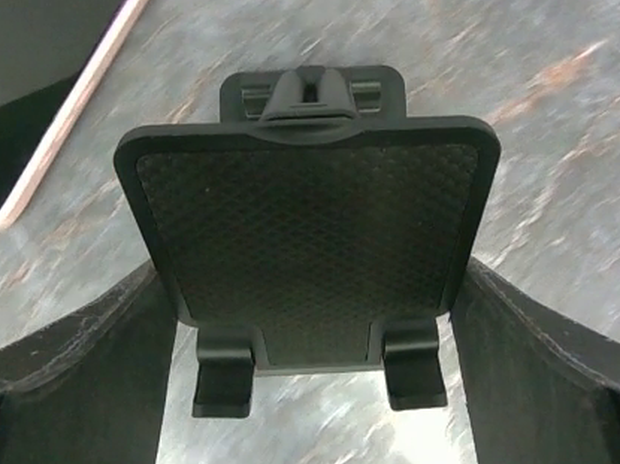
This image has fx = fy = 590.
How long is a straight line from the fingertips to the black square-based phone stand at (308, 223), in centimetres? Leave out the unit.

3.2

